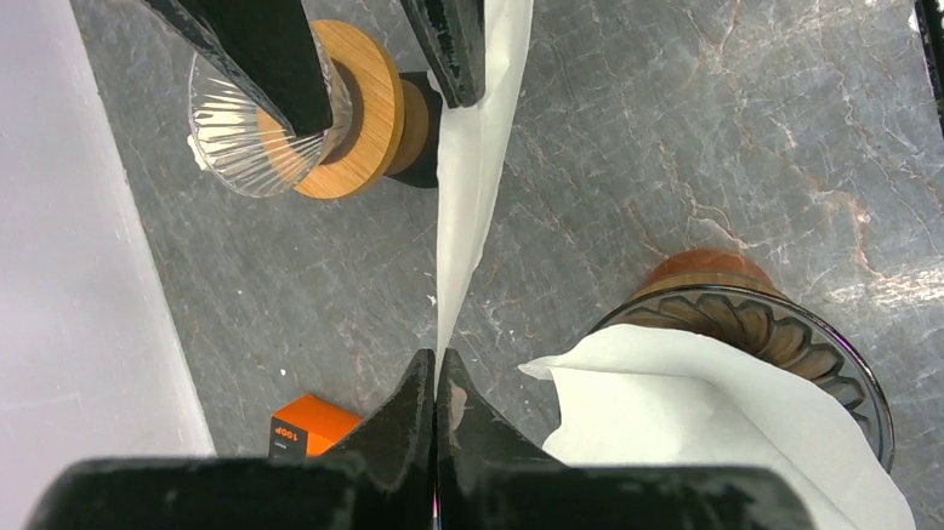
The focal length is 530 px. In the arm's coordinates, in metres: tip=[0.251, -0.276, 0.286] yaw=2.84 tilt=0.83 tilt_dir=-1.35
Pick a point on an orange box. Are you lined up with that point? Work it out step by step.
Orange box: pixel (312, 423)
Going straight down, the gripper lands at: (618, 254)
Error right in the image: about -0.259 m
Error up in the image: about -0.167 m
Image right, in the arm's axes = (cos(yaw), sin(yaw)) = (cos(2.84), sin(2.84)) = (-0.955, 0.297)
Image up, in the arm's axes = (-sin(yaw), cos(yaw)) = (-0.297, -0.955)
Move = error right * image right + error up * image up = -0.259 * (-0.955, 0.297) + (-0.167) * (-0.297, -0.955) = (0.297, 0.083) m
Goal = tip + move = (0.251, -0.276) + (0.297, 0.083) = (0.548, -0.193) m
Distance to move = sqrt(0.297^2 + 0.083^2) = 0.308 m
Lined up (within 0.02 m)? 0.308 >= 0.02, so no
